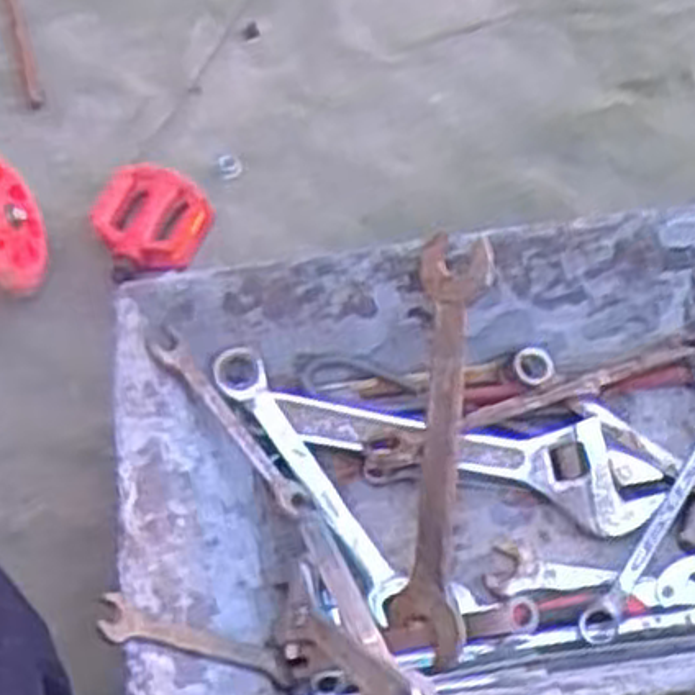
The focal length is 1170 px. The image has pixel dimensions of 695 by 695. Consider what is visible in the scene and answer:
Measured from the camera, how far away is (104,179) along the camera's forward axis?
98.3 cm

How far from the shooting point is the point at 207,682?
2.272 feet

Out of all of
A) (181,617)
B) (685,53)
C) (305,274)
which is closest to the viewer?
(181,617)

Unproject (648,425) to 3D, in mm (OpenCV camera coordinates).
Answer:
(211, 54, 807)

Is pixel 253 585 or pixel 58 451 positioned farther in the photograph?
pixel 58 451

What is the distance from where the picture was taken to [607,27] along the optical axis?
962 mm

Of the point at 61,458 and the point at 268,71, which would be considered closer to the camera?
the point at 61,458

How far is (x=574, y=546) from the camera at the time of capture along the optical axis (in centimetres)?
76.8

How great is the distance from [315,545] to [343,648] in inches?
3.97

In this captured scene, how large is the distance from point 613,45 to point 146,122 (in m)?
0.390

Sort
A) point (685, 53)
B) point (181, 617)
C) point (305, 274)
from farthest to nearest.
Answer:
point (685, 53), point (305, 274), point (181, 617)

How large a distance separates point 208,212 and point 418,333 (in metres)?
0.219

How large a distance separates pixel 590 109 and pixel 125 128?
38.6cm

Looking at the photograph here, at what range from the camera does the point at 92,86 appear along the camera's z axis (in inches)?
40.84

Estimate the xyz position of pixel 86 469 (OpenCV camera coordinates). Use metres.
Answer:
(-0.184, 0.087, 0.844)

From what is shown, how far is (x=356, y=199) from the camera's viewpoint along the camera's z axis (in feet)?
3.039

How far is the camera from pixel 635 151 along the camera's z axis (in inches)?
35.65

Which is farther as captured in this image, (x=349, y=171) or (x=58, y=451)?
(x=349, y=171)

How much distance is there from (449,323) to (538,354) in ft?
0.321

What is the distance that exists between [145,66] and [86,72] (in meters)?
0.051

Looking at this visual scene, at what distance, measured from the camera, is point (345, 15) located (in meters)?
1.009

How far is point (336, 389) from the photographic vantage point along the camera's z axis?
2.736ft

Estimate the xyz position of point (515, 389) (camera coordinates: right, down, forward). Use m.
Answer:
(0.117, 0.029, 0.812)
